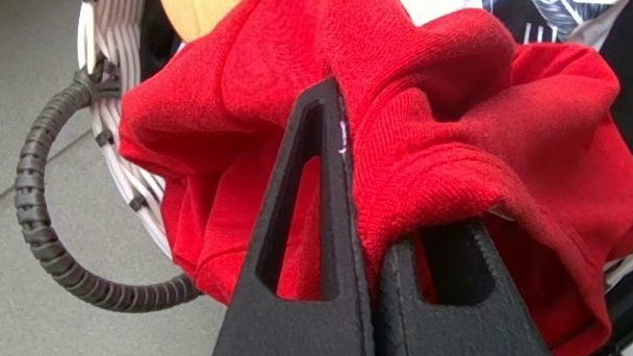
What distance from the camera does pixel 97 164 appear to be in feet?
2.159

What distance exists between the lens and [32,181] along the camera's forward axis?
282 millimetres

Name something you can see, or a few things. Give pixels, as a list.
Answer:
- garment [460, 109]

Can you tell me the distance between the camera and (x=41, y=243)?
0.913ft

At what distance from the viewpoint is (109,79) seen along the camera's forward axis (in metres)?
0.343

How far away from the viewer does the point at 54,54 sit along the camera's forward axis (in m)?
0.647

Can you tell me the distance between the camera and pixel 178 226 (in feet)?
0.891
